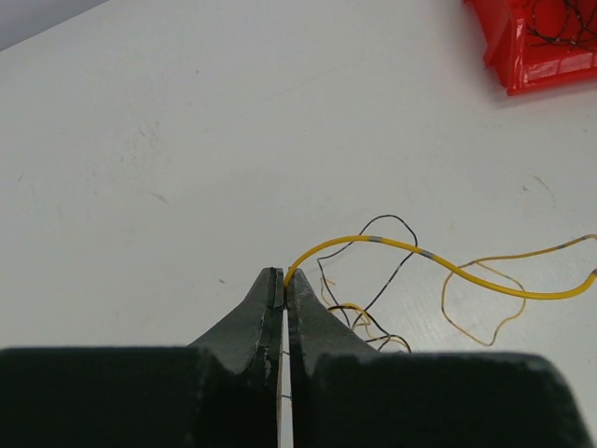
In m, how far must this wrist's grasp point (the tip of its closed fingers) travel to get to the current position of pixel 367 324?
0.239

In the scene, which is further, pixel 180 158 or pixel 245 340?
pixel 180 158

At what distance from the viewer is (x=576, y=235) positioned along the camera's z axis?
0.363 metres

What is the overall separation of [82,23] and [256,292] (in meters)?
0.593

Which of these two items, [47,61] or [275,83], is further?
[47,61]

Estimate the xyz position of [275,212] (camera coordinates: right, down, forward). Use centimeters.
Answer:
(-2.4, -1.2, 41.4)

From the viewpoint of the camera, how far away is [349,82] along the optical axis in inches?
17.66

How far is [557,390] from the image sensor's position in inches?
1.25

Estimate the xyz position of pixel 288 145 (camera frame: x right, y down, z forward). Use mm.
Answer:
(-11, -84, 435)

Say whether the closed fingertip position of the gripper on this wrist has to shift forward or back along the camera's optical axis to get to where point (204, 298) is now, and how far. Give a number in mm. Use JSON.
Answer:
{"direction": "forward", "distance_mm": 248}

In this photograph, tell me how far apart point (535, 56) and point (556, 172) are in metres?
0.124

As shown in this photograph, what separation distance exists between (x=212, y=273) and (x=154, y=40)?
0.317 meters

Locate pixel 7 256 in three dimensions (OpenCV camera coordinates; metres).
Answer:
(-0.331, 0.037, 0.449)

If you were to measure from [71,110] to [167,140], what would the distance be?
0.146 meters

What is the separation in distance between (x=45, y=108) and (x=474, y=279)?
538 mm

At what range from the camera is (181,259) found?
1.358 ft

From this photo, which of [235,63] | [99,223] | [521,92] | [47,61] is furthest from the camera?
[47,61]

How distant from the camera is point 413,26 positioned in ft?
1.504

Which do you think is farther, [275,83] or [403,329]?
[275,83]

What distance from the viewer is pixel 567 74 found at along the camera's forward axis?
377 mm

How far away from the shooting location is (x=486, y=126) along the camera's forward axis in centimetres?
40.8

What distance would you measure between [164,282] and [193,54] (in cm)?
28.0

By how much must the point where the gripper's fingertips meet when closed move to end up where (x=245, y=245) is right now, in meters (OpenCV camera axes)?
(-0.049, 0.001, 0.259)

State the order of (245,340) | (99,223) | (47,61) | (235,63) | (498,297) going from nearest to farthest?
(245,340), (498,297), (99,223), (235,63), (47,61)

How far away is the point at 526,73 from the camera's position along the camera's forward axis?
1.227ft

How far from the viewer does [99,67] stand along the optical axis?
513mm

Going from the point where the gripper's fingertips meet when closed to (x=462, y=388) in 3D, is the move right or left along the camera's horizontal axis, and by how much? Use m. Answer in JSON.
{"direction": "right", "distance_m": 0.017}
